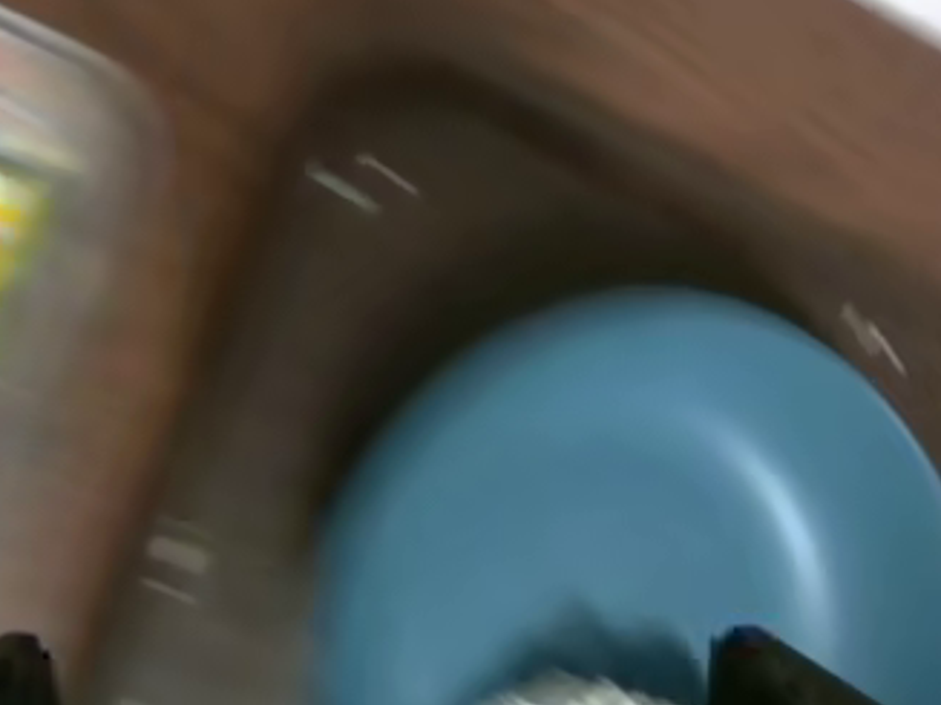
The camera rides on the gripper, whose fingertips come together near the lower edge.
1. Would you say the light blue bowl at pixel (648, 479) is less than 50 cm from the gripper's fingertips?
yes
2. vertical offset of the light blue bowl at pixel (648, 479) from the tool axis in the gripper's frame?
9.2 cm down
